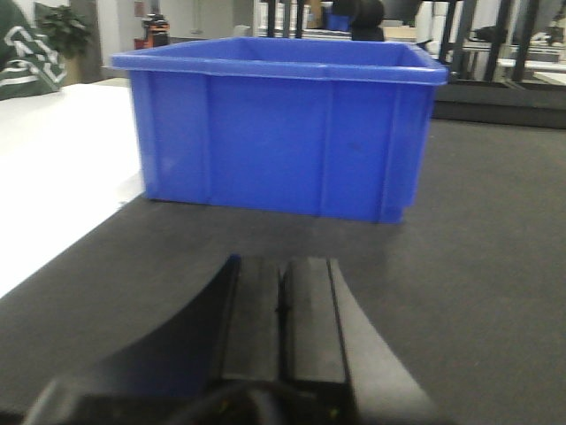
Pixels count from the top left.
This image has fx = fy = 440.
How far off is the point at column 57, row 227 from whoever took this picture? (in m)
It's 0.47 metres away.
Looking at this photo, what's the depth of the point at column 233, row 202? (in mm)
Somewhere near 520 millimetres.
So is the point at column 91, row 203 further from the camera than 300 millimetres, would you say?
yes
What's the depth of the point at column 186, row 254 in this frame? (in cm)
Approximately 42 centimetres.
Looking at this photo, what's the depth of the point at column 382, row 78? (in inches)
About 17 inches.
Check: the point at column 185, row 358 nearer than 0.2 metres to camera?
yes
